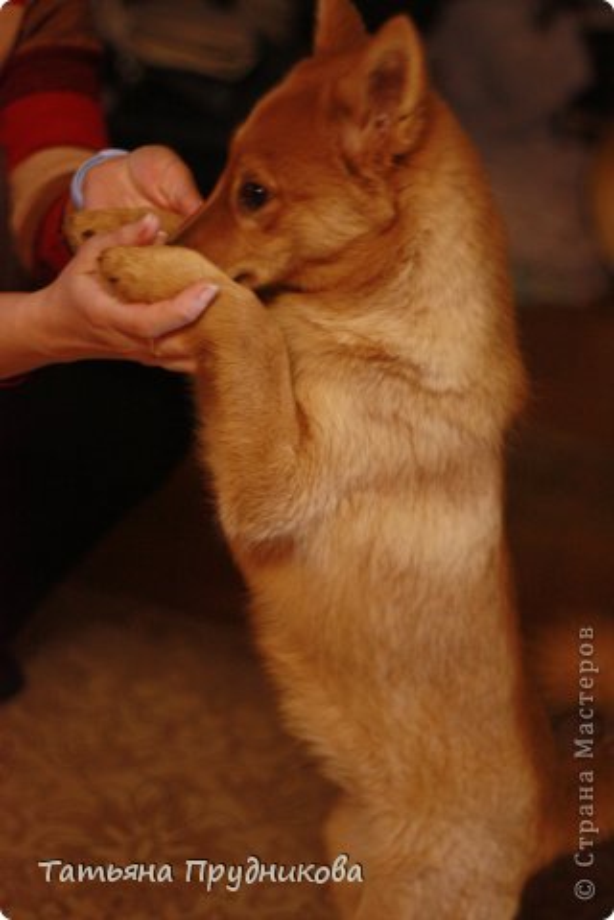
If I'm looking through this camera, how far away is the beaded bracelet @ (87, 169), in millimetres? Around 1083 millimetres.
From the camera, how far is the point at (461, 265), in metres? Around 1.023 metres.
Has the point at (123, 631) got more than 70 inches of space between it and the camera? No.
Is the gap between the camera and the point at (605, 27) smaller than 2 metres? Yes.
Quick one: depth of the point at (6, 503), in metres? Around 1.131 metres.
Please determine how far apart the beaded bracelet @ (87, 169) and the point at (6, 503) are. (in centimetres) Around 22.8 centimetres.
